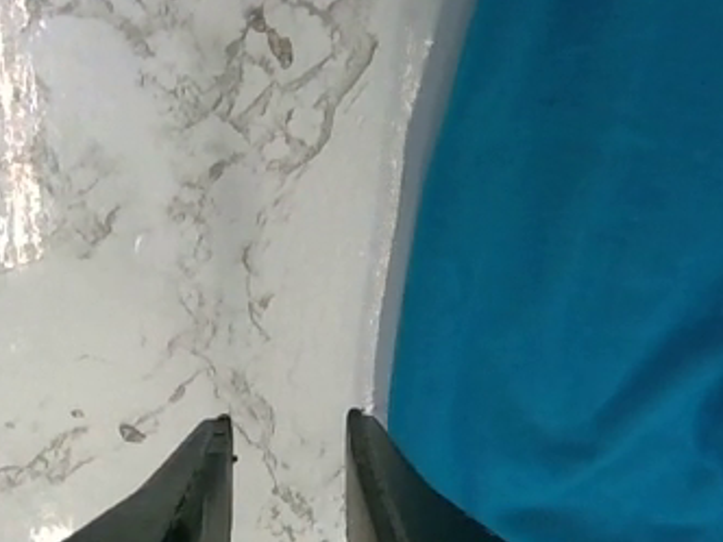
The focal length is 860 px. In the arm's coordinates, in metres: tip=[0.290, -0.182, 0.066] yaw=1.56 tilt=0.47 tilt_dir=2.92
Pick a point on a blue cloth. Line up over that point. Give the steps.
Blue cloth: at (687, 360)
Going straight down, the gripper lands at: (262, 314)
Offset right in the picture ≈ 0.105 m
Offset up in the picture ≈ -0.015 m
Picture right, in the arm's axes = (cos(yaw), sin(yaw)) = (cos(1.56), sin(1.56)) = (0.011, 1.000)
Picture up, in the arm's axes = (-sin(yaw), cos(yaw)) = (-1.000, 0.011)
Move = offset right × picture right + offset up × picture up = 0.105 × (0.011, 1.000) + (-0.015) × (-1.000, 0.011) = (0.016, 0.105) m
Goal = tip + move = (0.290, -0.182) + (0.016, 0.105) = (0.306, -0.077) m
Distance to move = √(0.016² + 0.105²) = 0.106 m
Lined up already (within 0.02 m)? 0.106 ≥ 0.02, so no
